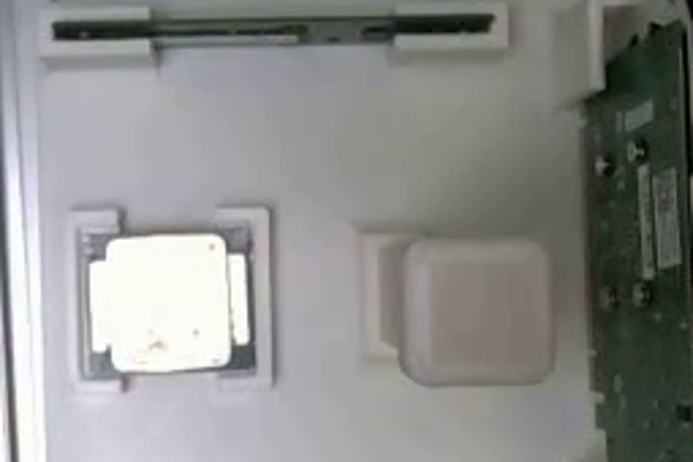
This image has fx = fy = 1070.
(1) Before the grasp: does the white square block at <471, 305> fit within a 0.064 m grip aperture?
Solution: yes
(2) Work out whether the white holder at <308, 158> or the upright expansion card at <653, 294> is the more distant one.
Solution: white holder
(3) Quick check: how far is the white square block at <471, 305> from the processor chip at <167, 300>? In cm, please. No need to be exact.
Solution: 15
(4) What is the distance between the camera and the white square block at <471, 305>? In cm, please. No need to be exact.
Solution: 21
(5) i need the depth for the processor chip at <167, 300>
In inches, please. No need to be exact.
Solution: 13
